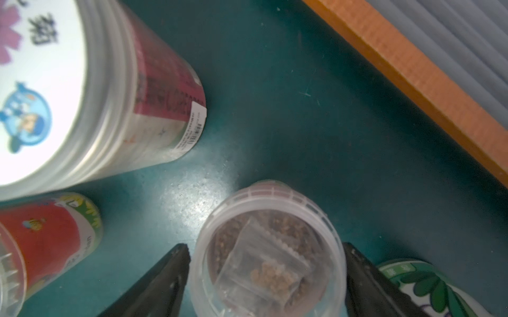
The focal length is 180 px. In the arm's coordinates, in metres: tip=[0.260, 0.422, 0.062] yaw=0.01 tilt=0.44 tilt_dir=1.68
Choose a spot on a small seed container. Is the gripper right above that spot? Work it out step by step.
Small seed container: at (268, 252)
Where the gripper would land: (261, 255)
Gap right in the image: about 0.003 m
Gap up in the image: about 0.011 m
Image right, in the arm's axes = (cos(yaw), sin(yaw)) = (cos(0.01), sin(0.01)) = (1.000, 0.010)
Image up, in the arm's axes = (-sin(yaw), cos(yaw)) = (-0.010, 1.000)
Move = gap right * image right + gap up * image up = 0.003 * (1.000, 0.010) + 0.011 * (-0.010, 1.000) = (0.003, 0.011) m
Target = tip + move = (0.260, 0.422) + (0.003, 0.011) = (0.263, 0.433) m
Length of the move = sqrt(0.003^2 + 0.011^2) = 0.011 m
Lined up (within 0.02 m)? 0.011 < 0.02, so yes
